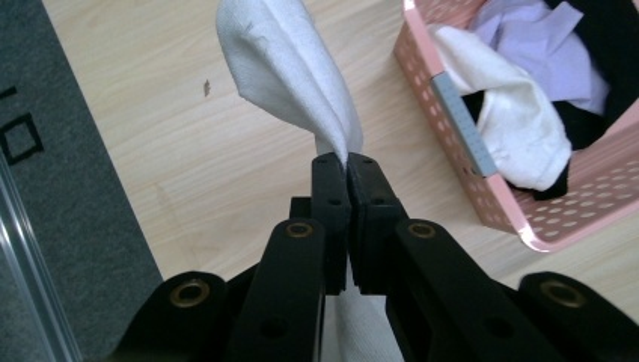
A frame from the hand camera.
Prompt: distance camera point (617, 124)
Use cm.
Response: Point (617, 124) sits about 30.8 cm away.

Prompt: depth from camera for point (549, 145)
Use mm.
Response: Roughly 252 mm from the viewpoint.

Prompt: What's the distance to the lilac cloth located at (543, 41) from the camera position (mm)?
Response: Looks like 298 mm.

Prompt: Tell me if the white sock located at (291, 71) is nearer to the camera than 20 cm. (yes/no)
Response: Yes

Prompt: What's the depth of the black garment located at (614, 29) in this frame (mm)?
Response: I'd say 297 mm.

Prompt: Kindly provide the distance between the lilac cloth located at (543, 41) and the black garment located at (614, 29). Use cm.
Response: It's about 6.4 cm.

